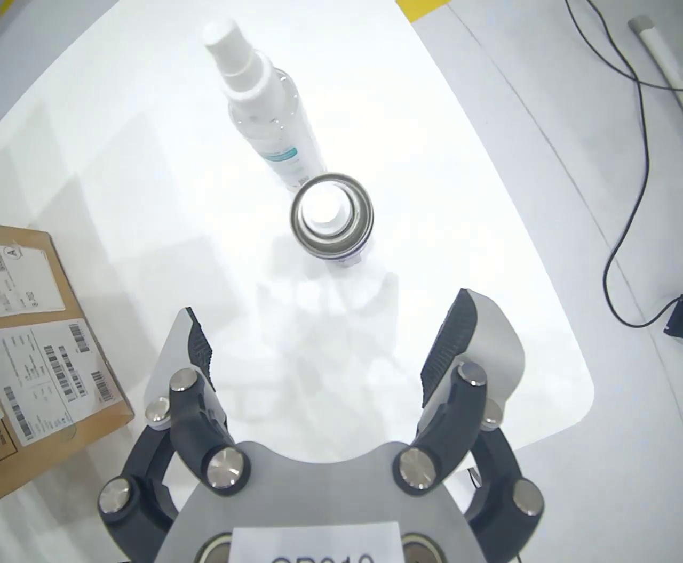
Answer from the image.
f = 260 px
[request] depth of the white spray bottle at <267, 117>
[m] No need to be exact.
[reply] 0.13
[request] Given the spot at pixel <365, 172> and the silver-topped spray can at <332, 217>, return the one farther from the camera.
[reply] spot at pixel <365, 172>
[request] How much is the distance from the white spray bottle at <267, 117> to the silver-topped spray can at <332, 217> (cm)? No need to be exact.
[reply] 7
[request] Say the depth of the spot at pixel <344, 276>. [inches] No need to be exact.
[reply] 9
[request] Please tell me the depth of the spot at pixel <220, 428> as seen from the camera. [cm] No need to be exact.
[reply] 7
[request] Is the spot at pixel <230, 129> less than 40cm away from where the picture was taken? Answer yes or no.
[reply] Yes
